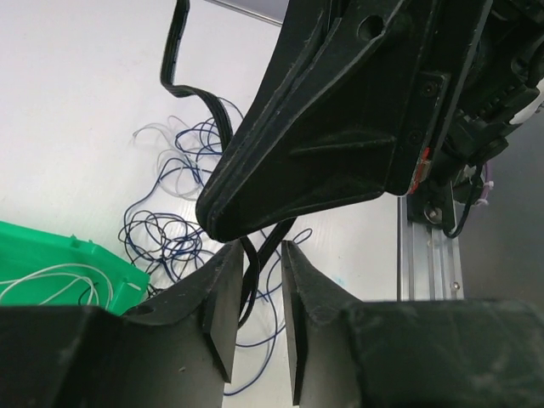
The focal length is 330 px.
the green plastic bin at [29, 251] lateral side vs the fingertips	left
forward distance from the jaw tips along the gripper's axis to the green plastic bin	0.066 metres
